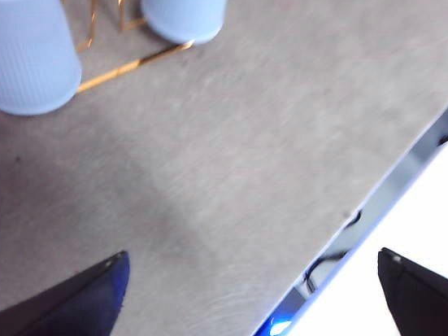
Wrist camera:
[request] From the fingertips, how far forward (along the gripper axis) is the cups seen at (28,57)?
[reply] ~0.149 m
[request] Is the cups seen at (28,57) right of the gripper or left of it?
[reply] left
